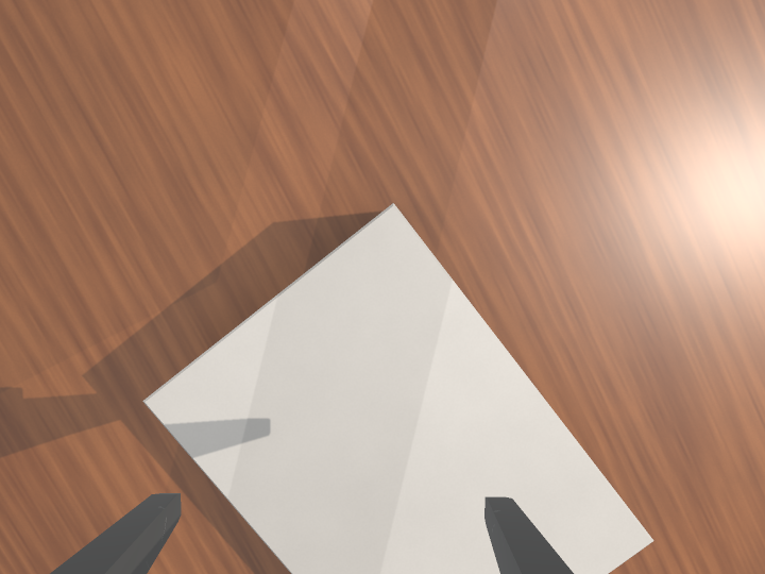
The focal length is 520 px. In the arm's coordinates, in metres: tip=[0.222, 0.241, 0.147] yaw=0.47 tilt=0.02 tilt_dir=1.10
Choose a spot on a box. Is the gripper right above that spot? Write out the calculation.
Box: at (387, 424)
Spot straight below the gripper: (350, 396)
Gap right in the picture ≈ 0.013 m
Gap up in the picture ≈ -0.010 m
Picture right, in the arm's axes = (cos(yaw), sin(yaw)) = (cos(0.47), sin(0.47)) = (0.892, 0.453)
Picture up, in the arm's axes = (-sin(yaw), cos(yaw)) = (-0.453, 0.892)
Move = gap right × picture right + gap up × picture up = 0.013 × (0.892, 0.453) + (-0.010) × (-0.453, 0.892) = (0.016, -0.003) m
New position = tip + move = (0.222, 0.241) + (0.016, -0.003) = (0.238, 0.238) m
Distance to move = √(0.016² + (-0.003)²) = 0.016 m
Lined up (within 0.02 m)? 0.016 < 0.02, so yes
